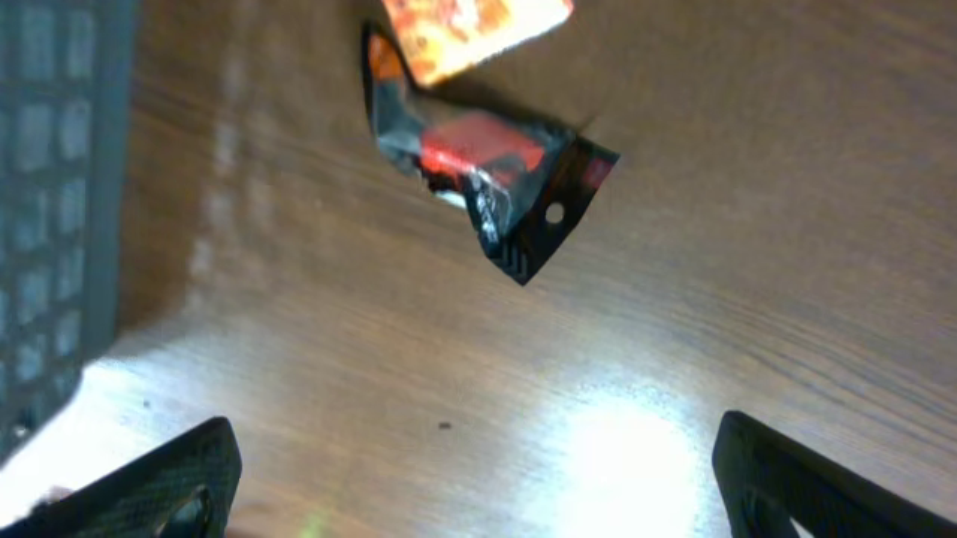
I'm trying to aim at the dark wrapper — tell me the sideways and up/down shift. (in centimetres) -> 1.8 cm to the right and 1.2 cm up.
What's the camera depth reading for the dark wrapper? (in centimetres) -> 23.5 cm.
